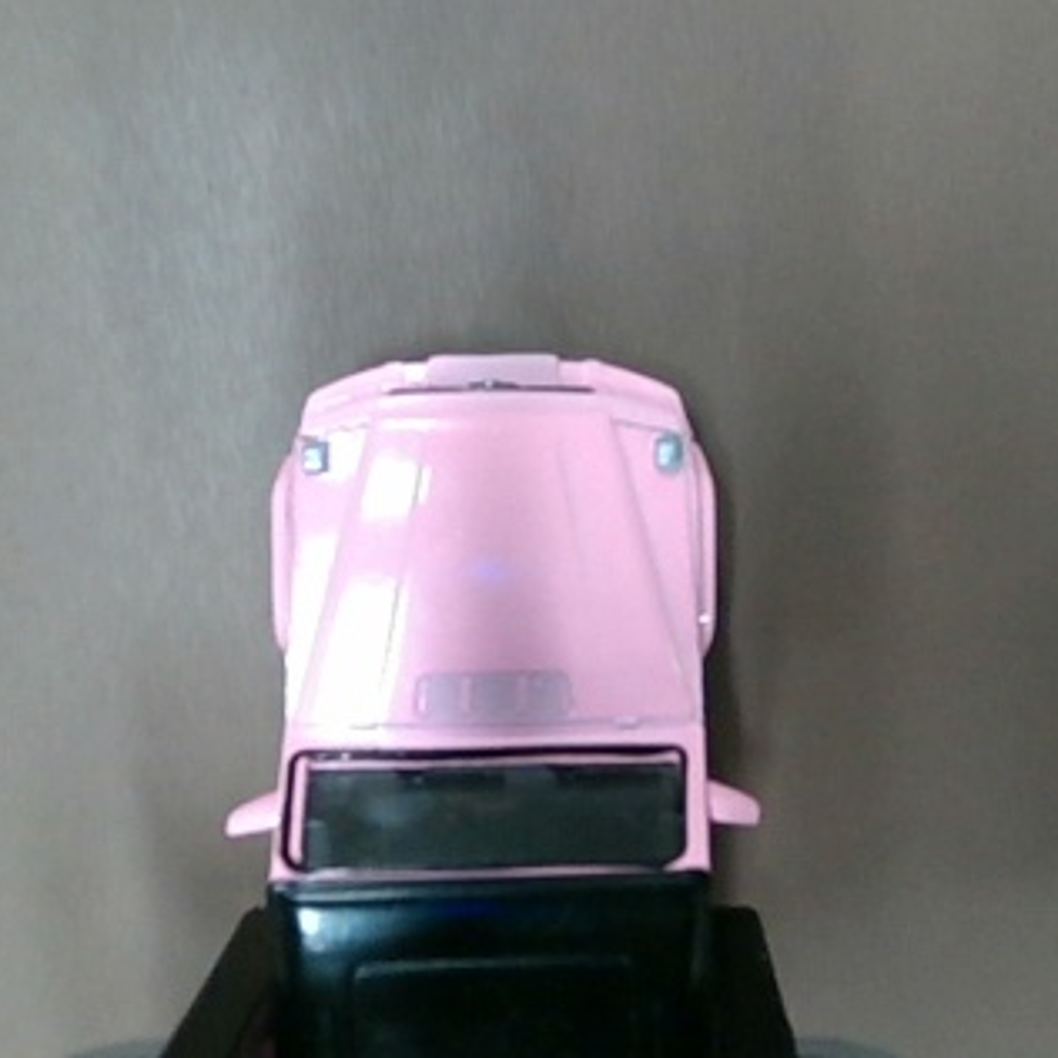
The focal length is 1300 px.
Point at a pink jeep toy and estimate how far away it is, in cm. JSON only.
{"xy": [490, 520], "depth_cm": 14.8}
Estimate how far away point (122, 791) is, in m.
0.175
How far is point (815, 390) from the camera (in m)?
0.172
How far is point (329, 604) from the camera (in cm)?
14.7
